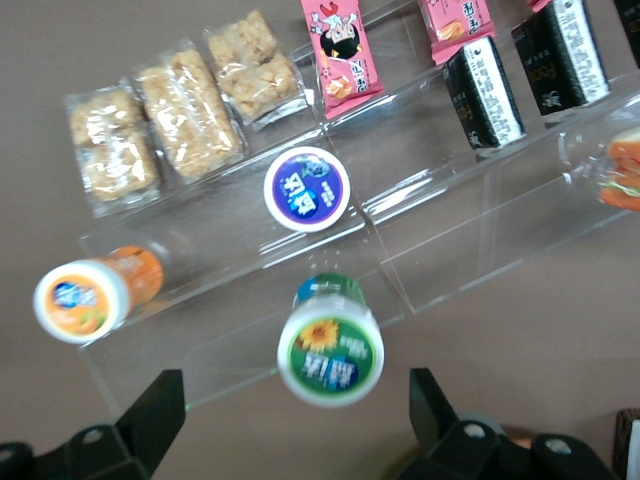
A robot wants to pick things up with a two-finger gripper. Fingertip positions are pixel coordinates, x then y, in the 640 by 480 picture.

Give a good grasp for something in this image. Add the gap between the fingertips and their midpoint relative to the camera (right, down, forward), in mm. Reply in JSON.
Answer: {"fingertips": [[301, 141], [315, 236]], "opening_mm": 67, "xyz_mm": [-11, -36, 275]}

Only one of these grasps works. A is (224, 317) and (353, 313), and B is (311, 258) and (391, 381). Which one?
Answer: B

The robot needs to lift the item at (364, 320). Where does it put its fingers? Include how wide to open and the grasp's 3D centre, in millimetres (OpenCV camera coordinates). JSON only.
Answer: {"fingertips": [[264, 338], [393, 334]], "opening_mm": 75, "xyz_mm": [3, 56, 226]}

